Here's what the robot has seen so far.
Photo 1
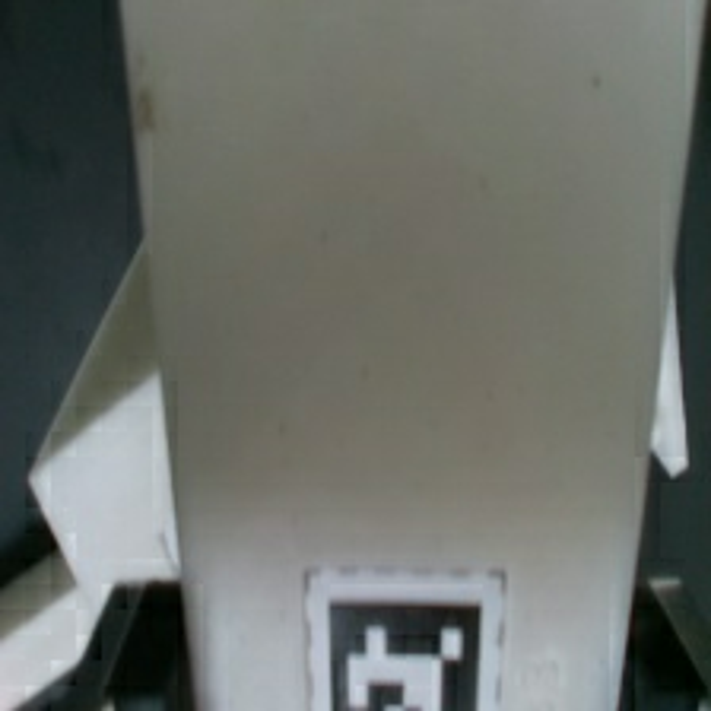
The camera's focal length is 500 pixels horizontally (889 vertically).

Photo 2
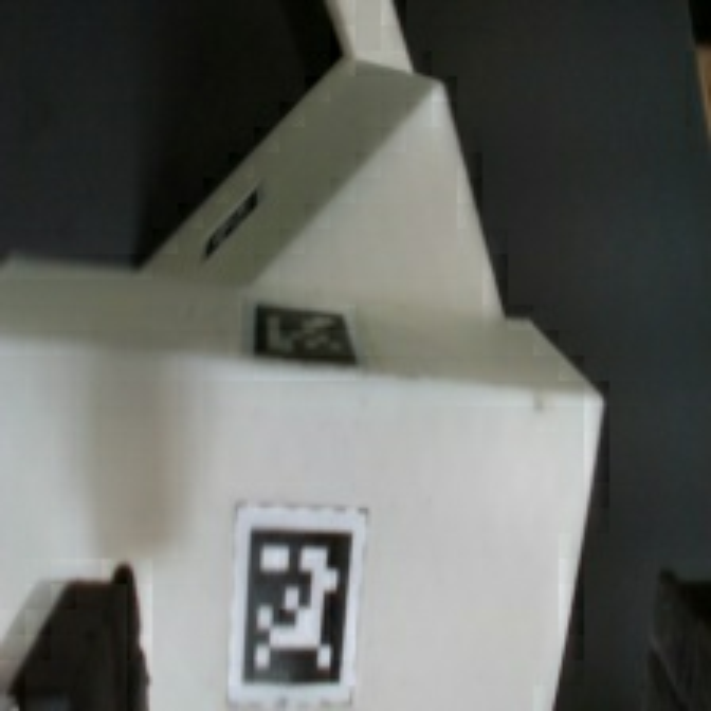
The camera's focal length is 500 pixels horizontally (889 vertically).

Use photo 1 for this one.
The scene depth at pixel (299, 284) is 62 millimetres.
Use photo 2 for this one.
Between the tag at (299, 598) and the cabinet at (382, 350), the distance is 32 millimetres.
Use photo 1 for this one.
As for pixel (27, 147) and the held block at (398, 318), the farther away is pixel (27, 147).
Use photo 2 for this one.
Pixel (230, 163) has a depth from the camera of 239 millimetres.
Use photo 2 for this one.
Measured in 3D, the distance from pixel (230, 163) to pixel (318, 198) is 129 millimetres.
